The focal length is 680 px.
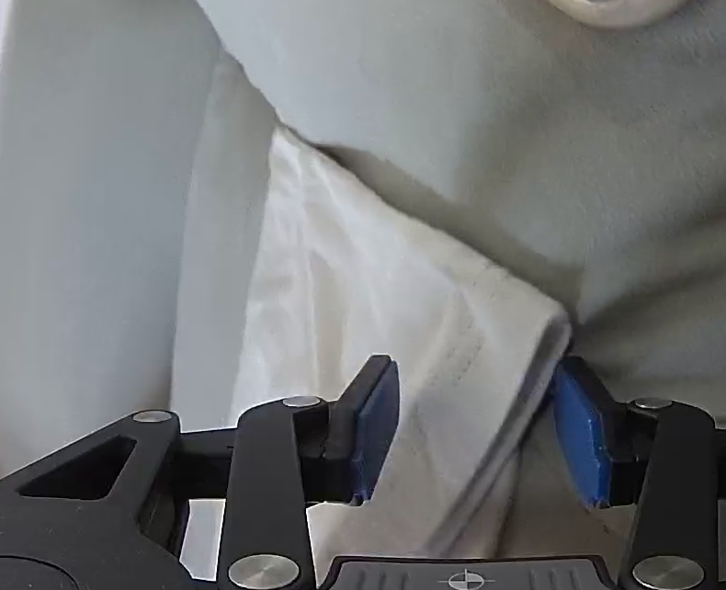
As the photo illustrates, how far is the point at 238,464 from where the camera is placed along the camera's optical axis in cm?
8.5

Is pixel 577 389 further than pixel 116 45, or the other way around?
pixel 116 45

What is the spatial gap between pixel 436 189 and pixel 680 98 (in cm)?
8.0

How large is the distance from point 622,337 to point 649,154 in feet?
0.142

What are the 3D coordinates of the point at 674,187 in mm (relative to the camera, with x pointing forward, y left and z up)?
(114, -56, 19)

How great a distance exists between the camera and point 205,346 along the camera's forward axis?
1.807ft

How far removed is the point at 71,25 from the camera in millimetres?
589

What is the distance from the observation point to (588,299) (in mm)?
143

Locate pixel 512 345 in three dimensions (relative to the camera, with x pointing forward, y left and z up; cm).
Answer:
(14.8, -3.2, -1.1)

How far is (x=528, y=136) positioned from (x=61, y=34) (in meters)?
0.607

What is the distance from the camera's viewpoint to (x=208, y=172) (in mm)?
562

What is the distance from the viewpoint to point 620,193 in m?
0.124

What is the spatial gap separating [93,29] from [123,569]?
640mm

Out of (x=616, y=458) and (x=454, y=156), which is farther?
(x=454, y=156)

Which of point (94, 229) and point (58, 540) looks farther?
point (94, 229)

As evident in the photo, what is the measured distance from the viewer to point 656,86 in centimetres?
10.7

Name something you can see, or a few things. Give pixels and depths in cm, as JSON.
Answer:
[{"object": "armrest cushion", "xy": [688, 188], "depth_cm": 11.2}]

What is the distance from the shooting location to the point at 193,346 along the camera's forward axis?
1.951ft
